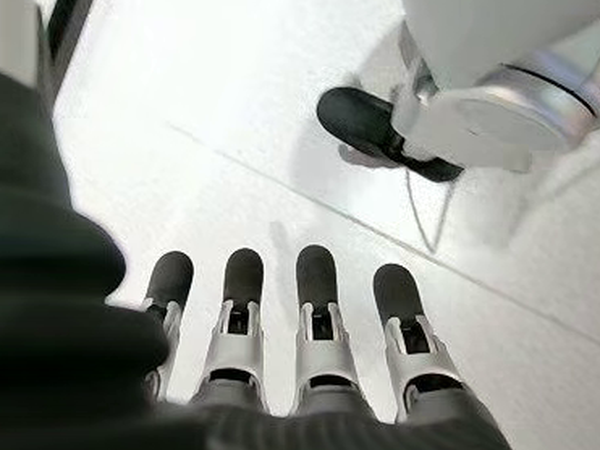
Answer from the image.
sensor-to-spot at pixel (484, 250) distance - 66.5 cm
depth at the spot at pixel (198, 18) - 67.0 cm
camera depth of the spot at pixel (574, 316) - 65.9 cm
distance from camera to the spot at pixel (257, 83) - 67.5 cm
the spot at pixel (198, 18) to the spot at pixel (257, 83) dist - 12.5 cm
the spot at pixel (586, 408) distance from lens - 67.5 cm
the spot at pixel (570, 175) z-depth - 63.5 cm
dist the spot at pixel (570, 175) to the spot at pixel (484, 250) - 13.1 cm
